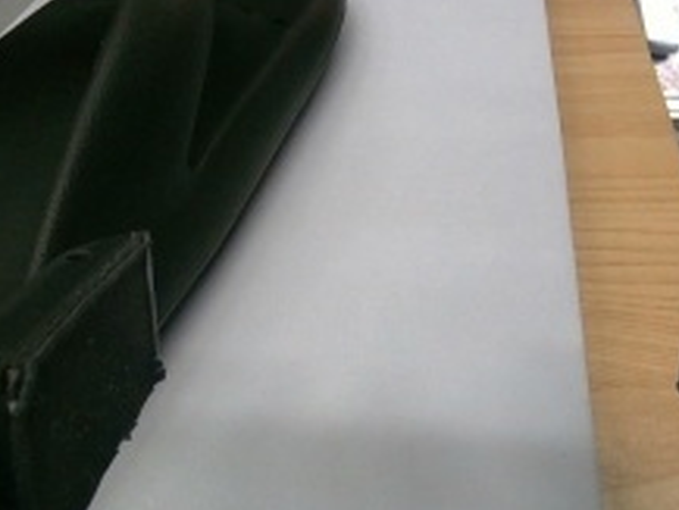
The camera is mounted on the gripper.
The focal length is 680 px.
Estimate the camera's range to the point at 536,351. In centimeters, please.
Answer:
14.5
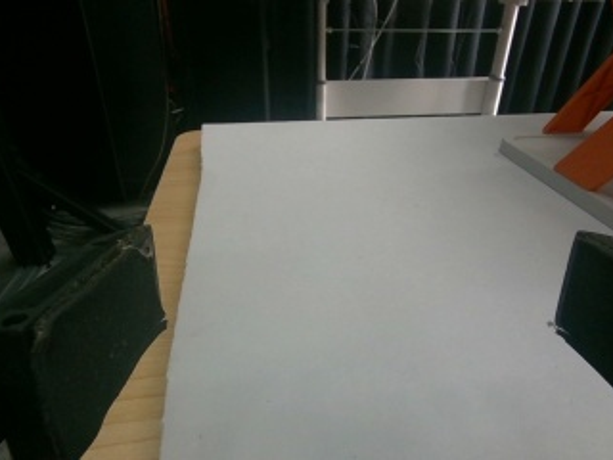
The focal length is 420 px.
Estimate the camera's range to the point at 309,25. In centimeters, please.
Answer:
173.2
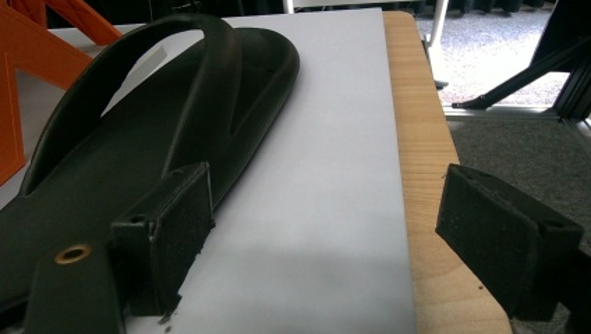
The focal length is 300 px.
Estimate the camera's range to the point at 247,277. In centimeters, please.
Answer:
13.0
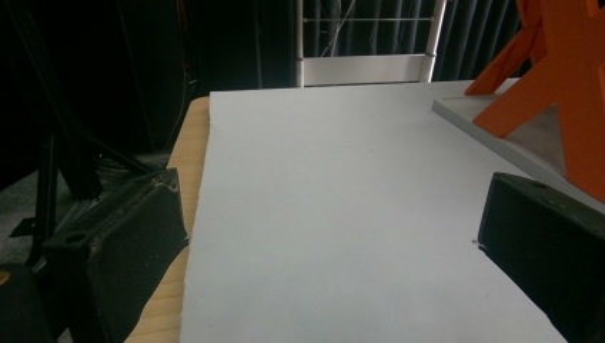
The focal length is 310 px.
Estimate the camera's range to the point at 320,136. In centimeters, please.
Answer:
30.6
